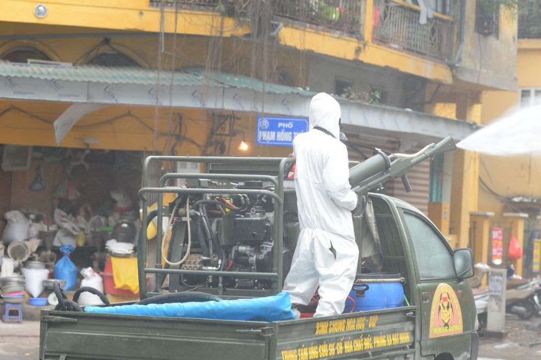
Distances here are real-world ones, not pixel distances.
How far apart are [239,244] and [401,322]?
4.21 feet

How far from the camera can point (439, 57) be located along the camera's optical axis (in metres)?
20.7

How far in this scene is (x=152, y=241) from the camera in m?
15.6

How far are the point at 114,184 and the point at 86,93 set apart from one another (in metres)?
3.15

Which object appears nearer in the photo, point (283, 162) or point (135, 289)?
point (283, 162)

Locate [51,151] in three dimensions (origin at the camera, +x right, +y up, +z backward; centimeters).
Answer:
(-346, 45, -1698)

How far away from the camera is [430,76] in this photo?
2022 centimetres

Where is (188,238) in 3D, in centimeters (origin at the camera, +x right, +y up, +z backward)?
(-60, -42, -776)

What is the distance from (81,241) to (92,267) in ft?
1.47

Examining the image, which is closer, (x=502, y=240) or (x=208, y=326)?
(x=208, y=326)

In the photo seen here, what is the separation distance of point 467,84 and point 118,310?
16.6 meters

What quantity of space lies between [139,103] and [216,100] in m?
1.09

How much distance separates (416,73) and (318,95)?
1277cm

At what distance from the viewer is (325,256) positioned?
693 cm

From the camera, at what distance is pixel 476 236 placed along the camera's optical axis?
24596 mm

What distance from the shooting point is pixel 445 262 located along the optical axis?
28.0ft

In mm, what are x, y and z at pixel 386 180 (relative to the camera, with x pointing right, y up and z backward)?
(858, -2, -7787)

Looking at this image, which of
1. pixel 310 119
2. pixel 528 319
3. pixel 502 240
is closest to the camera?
pixel 310 119

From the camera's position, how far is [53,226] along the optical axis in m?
16.8

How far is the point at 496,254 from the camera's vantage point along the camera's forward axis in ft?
79.9

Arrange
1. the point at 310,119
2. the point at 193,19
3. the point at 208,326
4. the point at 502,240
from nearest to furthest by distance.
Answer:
the point at 208,326
the point at 310,119
the point at 193,19
the point at 502,240

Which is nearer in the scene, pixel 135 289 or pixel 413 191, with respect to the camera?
pixel 135 289

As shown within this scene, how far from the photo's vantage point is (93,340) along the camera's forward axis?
6403 mm
